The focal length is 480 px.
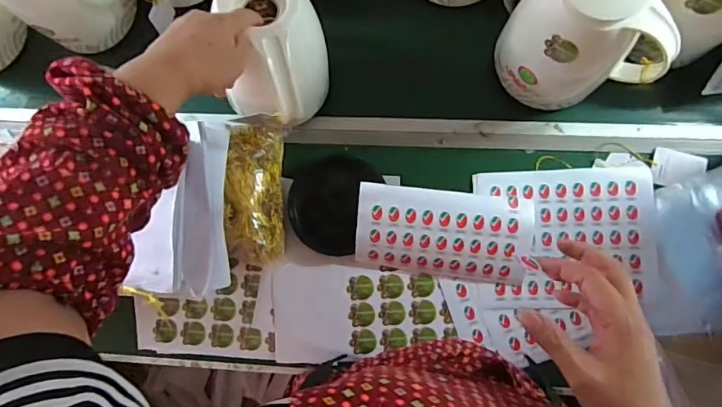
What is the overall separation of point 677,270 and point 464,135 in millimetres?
344

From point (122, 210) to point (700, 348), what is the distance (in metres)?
0.714

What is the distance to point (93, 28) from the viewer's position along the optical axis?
0.663m

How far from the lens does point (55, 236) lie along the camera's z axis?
30.4cm

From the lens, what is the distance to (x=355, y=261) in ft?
2.190

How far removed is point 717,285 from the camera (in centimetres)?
64.0

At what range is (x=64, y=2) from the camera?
2.001 ft

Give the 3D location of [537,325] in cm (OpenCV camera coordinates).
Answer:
(13.2, 9.2, 36.0)

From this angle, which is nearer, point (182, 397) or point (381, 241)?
point (381, 241)

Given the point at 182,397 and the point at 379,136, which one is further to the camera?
the point at 182,397

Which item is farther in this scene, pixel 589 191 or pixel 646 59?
pixel 589 191

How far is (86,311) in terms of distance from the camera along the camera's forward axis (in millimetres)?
340

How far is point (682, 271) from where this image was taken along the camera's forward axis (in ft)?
2.145

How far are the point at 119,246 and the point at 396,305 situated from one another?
16.02 inches

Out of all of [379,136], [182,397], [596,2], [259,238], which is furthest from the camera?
[182,397]

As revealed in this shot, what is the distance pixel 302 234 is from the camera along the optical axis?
66.6 centimetres

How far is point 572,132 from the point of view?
66.7 centimetres

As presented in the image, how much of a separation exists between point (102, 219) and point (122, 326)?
41.2cm

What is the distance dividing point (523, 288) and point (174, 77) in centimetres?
51.0

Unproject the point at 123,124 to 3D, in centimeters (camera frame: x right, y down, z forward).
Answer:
(-17.5, -5.8, 35.4)

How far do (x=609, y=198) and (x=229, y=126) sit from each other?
1.717 feet

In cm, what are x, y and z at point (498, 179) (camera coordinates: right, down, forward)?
(19.3, -3.4, 67.2)

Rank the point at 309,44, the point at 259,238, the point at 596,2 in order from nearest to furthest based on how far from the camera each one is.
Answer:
the point at 596,2
the point at 309,44
the point at 259,238
